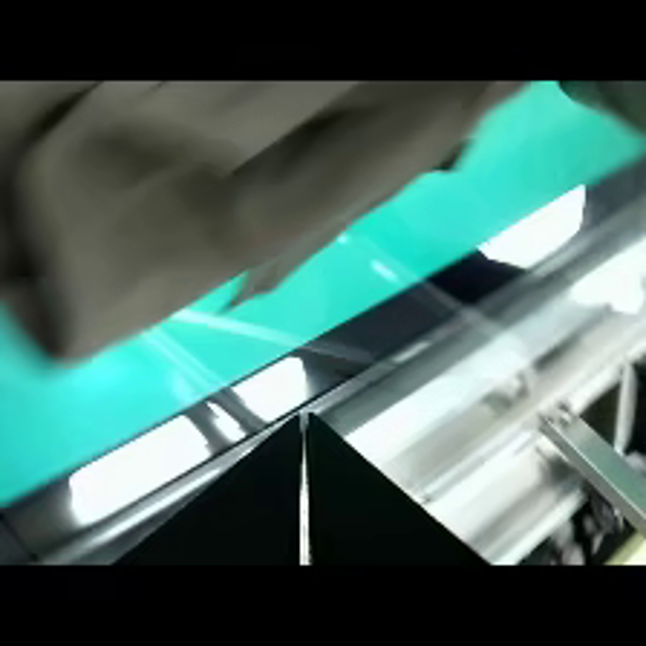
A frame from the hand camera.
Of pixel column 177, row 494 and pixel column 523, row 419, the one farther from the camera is pixel column 523, row 419.
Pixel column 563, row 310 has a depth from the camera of 573 millimeters.
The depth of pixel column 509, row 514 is 625 millimeters.
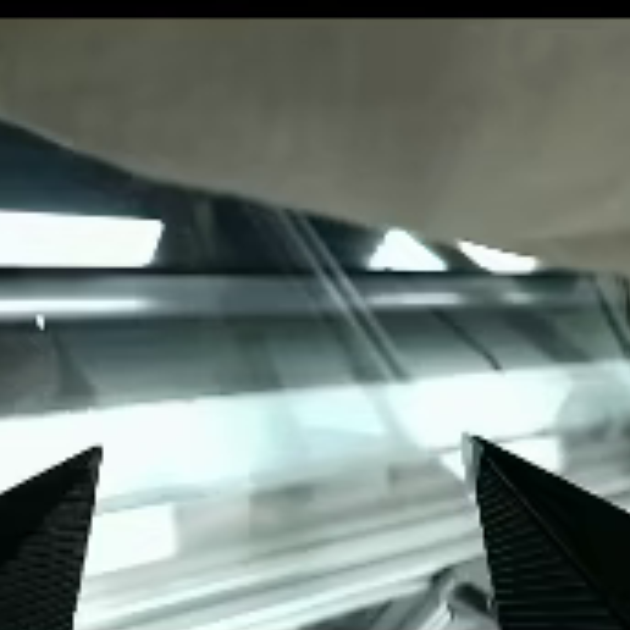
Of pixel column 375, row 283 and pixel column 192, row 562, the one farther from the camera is pixel column 192, row 562.
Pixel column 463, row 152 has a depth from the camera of 229 millimeters.
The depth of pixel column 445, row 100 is 212 millimeters.
